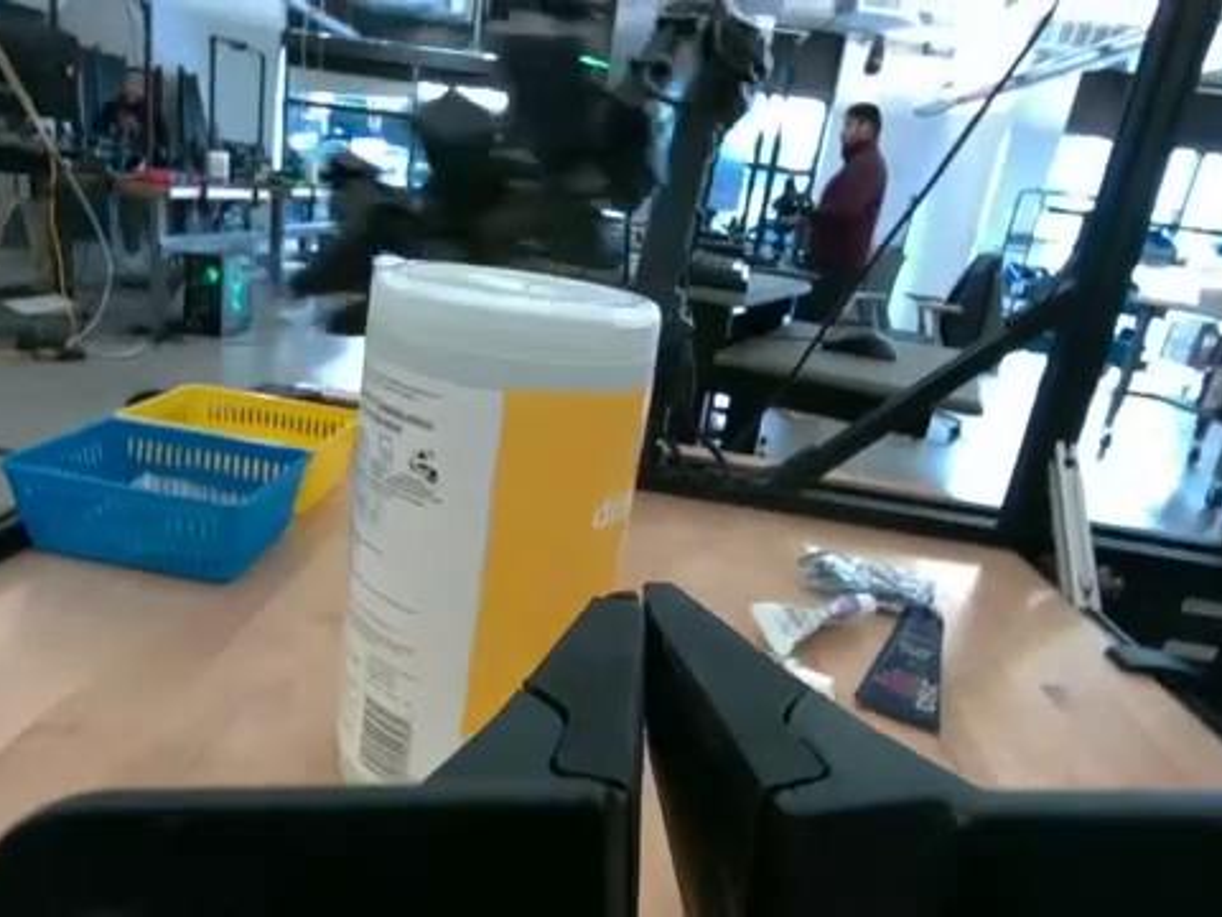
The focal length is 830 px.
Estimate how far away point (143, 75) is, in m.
3.77
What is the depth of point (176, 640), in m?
0.43
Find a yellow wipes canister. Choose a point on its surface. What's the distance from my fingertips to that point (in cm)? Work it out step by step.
Where the fingertips would meet: pixel (633, 613), depth ≈ 11.0 cm
Yellow wipes canister: pixel (507, 352), depth ≈ 26.1 cm
Forward = object depth - fingertip depth = 26.1 - 11.0 = 15.1 cm
Right of the fingertips ≈ -2.6 cm
Down from the fingertips ≈ -5.6 cm
Total distance = sqrt(forward^2 + right^2 + down^2) = sqrt(15.1^2 + (-2.6)^2 + (-5.6)^2) = 16.3 cm
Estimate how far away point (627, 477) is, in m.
0.31
